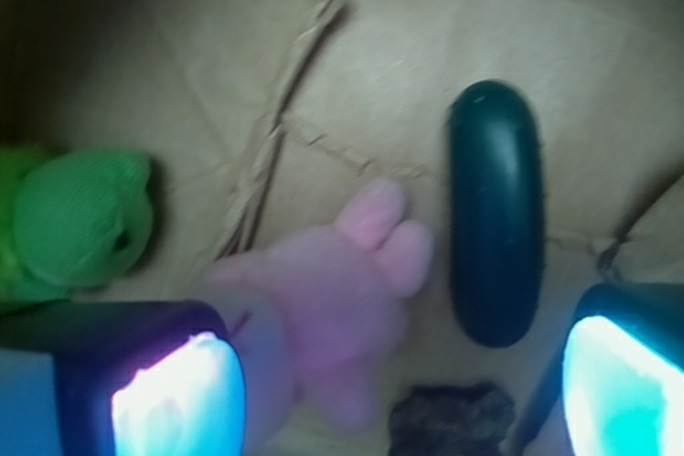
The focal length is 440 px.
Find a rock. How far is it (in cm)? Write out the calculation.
Location: (450, 432)
Opposite edges: (390, 434), (506, 434)
Span in the image = 506 − 390 = 116 px
Real span ≈ 3.5 cm
Depth = focal length × real span ÷ span in the image = 440 × 3.5 ÷ 116 = 13.3 cm
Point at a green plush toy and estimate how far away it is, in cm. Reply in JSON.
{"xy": [60, 223], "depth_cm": 10.3}
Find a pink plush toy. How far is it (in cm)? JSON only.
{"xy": [327, 315], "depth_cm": 10.2}
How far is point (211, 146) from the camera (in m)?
0.13
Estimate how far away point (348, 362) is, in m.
0.10
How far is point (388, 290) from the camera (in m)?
0.11
